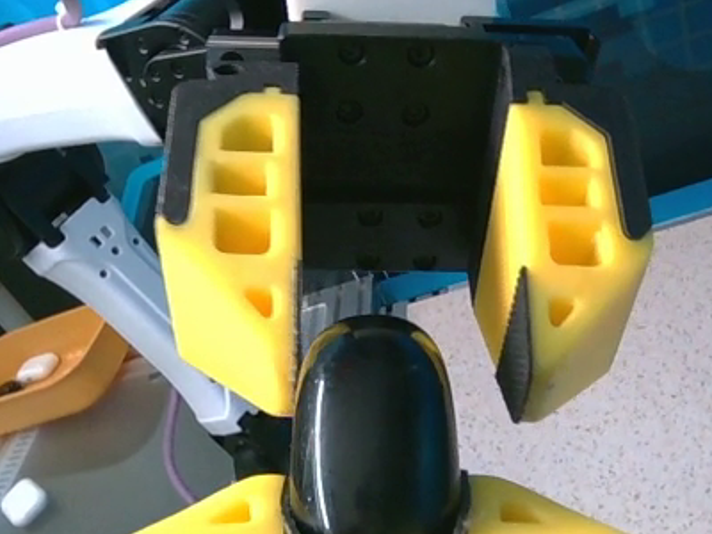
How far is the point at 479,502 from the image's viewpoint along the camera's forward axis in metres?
0.082

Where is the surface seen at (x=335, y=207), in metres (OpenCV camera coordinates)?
(-0.005, -0.016, 0.183)

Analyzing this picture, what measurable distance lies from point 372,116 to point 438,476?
110 millimetres

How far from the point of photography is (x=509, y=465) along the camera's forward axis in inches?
23.02

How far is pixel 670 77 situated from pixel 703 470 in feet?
1.342

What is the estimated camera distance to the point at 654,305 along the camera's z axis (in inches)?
25.81

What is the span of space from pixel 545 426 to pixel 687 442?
0.376 ft

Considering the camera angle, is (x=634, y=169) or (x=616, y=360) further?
(x=616, y=360)

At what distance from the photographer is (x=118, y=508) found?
736 millimetres

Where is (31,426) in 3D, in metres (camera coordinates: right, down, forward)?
(-0.426, 0.209, 0.919)

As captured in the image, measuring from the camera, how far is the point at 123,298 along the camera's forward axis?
0.475 m

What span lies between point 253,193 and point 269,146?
0.014 metres

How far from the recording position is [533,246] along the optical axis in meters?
0.127

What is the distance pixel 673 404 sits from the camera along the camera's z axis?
566 mm

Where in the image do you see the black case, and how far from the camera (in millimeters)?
[371,502], 73 millimeters

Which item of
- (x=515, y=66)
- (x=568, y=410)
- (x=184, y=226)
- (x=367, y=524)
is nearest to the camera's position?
(x=367, y=524)

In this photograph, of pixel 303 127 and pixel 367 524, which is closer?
pixel 367 524

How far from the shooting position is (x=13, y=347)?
3.336 feet
